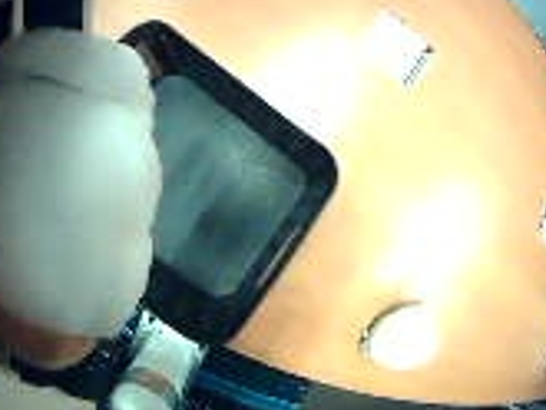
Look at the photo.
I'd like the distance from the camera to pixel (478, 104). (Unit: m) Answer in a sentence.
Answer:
Judging by eye, pixel (478, 104) is 0.466 meters from the camera.
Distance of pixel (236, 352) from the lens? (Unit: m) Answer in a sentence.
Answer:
The estimated depth of pixel (236, 352) from the camera is 0.469 meters.
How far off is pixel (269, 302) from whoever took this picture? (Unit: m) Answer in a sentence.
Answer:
Pixel (269, 302) lies at roughly 0.434 meters from the camera.
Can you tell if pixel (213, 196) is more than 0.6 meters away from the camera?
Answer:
no
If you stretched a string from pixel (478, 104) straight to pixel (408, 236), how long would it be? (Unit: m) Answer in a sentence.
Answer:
A string stretched from pixel (478, 104) to pixel (408, 236) would measure 0.425 meters.
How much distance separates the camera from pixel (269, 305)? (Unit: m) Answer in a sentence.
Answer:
In this image, the depth of pixel (269, 305) is roughly 0.434 meters.
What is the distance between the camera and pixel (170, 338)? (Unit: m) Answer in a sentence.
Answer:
Along the camera's viewing axis, pixel (170, 338) is 0.434 meters out.
